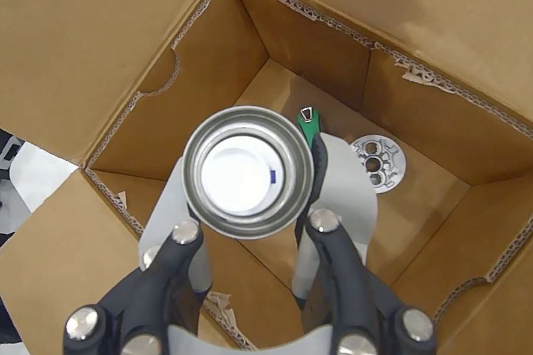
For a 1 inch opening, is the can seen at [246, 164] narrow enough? no
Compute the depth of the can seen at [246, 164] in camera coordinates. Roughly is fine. 9 centimeters
